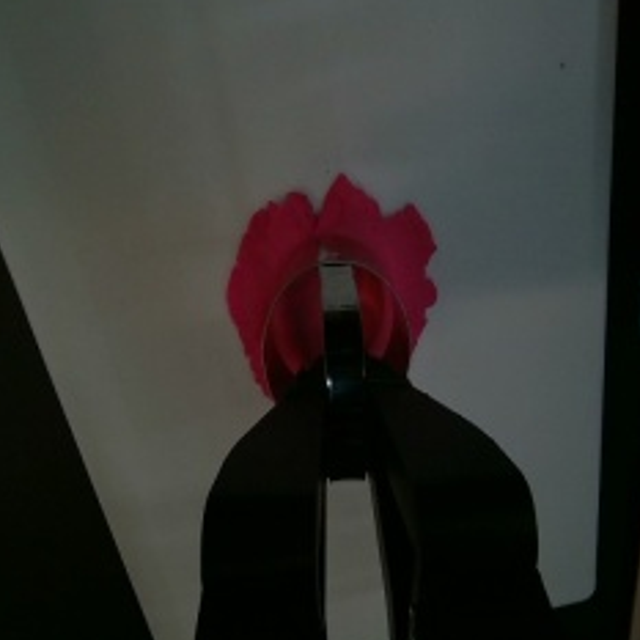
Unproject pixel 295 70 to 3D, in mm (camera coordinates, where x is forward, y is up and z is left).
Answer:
(176, 77, 10)

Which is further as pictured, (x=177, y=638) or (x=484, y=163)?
(x=177, y=638)

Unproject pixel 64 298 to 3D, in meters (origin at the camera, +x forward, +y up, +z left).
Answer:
(0.196, 0.008, 0.118)

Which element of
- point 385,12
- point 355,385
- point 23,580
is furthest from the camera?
point 23,580

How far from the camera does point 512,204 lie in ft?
0.648

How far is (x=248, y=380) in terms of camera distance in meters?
0.214

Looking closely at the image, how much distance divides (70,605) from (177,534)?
0.076 m

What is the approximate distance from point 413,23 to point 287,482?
0.505 feet

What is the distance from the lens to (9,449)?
216 mm

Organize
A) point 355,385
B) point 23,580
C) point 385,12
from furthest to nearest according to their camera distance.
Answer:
point 23,580, point 385,12, point 355,385

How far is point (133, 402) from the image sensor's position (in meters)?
0.214

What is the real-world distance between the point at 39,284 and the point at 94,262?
27mm

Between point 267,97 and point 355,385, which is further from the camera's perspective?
point 267,97

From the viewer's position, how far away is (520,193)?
0.196m

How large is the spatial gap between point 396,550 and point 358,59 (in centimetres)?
14.2

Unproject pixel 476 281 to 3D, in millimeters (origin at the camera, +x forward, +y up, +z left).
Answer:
(207, 14, -75)

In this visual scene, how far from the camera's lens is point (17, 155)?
17.8 cm

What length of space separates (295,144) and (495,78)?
0.286ft

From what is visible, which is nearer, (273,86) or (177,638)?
(273,86)

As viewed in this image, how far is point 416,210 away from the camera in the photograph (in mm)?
195

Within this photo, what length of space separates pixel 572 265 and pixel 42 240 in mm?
246

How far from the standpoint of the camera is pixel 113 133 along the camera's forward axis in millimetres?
178

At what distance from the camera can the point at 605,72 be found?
0.184 metres
